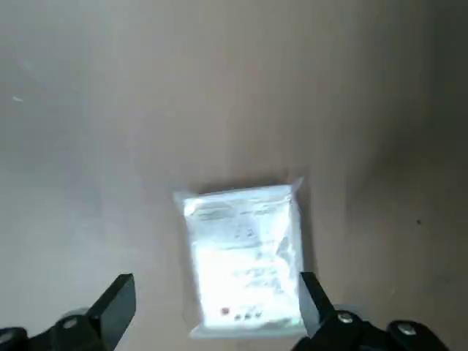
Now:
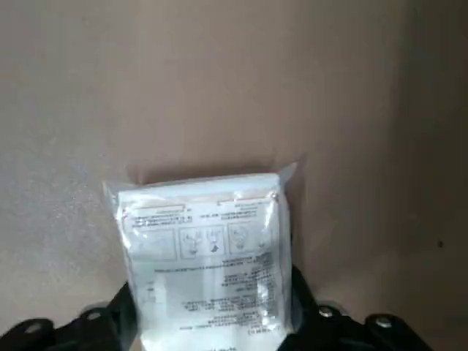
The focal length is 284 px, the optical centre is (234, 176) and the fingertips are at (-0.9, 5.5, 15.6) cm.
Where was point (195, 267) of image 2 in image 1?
[237, 246]
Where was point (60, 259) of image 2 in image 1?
[145, 252]
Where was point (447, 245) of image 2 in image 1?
[424, 223]
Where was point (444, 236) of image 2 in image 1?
[422, 215]
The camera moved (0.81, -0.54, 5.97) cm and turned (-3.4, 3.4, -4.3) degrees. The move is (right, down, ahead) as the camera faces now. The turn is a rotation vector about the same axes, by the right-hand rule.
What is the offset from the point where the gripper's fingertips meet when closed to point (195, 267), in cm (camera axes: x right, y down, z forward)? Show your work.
Match in image 1: (237, 246)
Lens distortion: small
Corrected for the turn = (237, 246) rotated by (3.4, -3.4, 4.3) degrees = (216, 228)
Parallax in y = 228 − 267 = -39 px
Pixels from centre = 228 − 176 = 52 px
Depth = (focal length × move down − pixels from centre × move ahead) ÷ parallax = (284 × (-0.54) − 52 × 5.97) ÷ (-39) = (-153.36 − 310.44) ÷ (-39) = -463.8 ÷ (-39) = 11.9 cm
Right of the camera = (x − centre x) × depth ÷ focal length = (195 − 234) × 11.9 ÷ 284 = -1.6 cm
Down from the camera = (y − centre y) × depth ÷ focal length = (267 − 176) × 11.9 ÷ 284 = 3.8 cm
From the fingertips = (right, down, depth) − fingertips = (-1.6, 3.8, 11.9) − (-0.9, 5.5, 15.6) = (-0.7, -1.7, -3.7) cm
If I closed now, would that point be between the fingertips? no
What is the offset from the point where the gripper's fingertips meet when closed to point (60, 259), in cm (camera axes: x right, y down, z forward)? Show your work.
Match in image 1: (145, 252)
Lens distortion: small
Corrected for the turn = (145, 252) rotated by (3.4, -3.4, 4.3) degrees = (123, 228)
Parallax in x = 123 − 60 = 63 px
Pixels from centre = 123 − 234 = -111 px
Depth = (focal length × move right − pixels from centre × move ahead) ÷ parallax = (284 × 0.81 − (-111) × 5.97) ÷ 63 = (230.04 − (-662.67)) ÷ 63 = 892.71 ÷ 63 = 14.2 cm
Right of the camera = (x − centre x) × depth ÷ focal length = (60 − 234) × 14.2 ÷ 284 = -8.7 cm
Down from the camera = (y − centre y) × depth ÷ focal length = (259 − 176) × 14.2 ÷ 284 = 4.1 cm
From the fingertips = (right, down, depth) − fingertips = (-8.7, 4.1, 14.2) − (-0.9, 5.5, 15.6) = (-7.8, -1.4, -1.4) cm
If I closed now, would that point be between the fingertips? no
